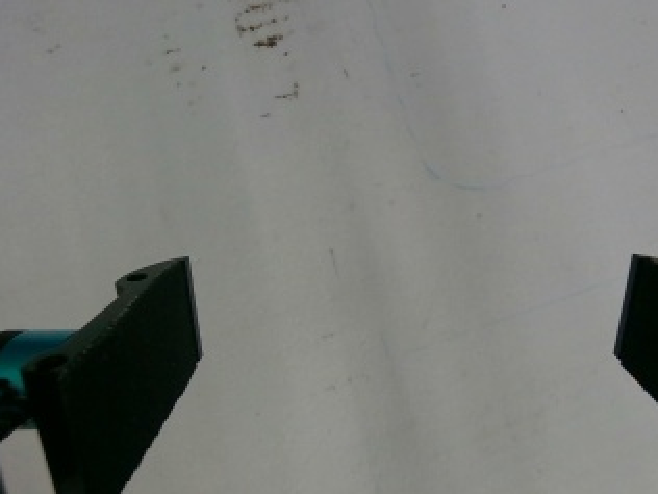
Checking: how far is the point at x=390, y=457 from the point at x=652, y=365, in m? 0.178 m
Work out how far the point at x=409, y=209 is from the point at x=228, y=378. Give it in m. 0.133 m
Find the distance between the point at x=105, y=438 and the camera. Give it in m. 0.065 m
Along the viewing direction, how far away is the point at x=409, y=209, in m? 0.251 m
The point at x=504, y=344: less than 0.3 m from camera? yes
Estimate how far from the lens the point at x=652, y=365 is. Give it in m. 0.086 m
